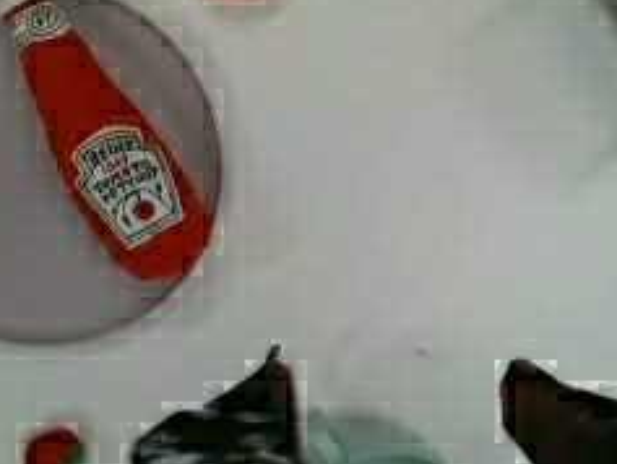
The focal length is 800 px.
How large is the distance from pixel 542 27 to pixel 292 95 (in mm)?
188

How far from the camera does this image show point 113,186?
1.756 ft

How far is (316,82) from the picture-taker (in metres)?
0.596

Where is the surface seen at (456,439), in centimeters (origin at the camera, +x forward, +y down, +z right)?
(59.6, 15.0, 10.7)

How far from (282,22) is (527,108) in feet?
0.619

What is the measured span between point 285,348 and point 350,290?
6.3 cm

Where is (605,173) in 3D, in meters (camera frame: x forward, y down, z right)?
(0.612, -0.042, 0.215)

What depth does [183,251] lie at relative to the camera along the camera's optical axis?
55.3 cm

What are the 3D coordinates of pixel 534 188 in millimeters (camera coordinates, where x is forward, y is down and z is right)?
(608, -31, 164)

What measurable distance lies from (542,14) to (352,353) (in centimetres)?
28.2

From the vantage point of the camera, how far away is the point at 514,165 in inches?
23.89

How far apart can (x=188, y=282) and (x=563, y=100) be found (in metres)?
0.303

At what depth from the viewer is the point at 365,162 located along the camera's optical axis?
1.960ft

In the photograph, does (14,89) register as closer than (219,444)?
No

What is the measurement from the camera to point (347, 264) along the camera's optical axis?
1.949 feet

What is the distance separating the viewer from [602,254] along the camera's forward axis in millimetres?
610

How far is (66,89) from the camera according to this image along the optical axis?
1.761ft

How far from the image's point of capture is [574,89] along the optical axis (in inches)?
24.10

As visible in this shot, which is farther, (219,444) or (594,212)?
(594,212)

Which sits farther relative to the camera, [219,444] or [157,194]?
[157,194]

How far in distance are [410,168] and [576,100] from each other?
131 millimetres
